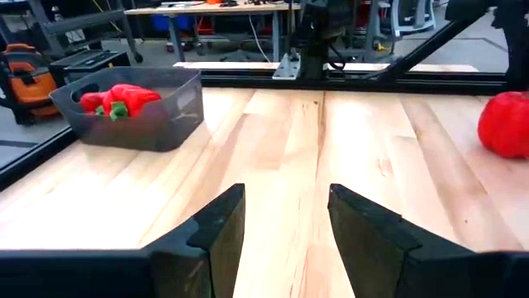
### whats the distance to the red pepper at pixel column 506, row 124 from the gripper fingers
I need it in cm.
~34.5 centimeters

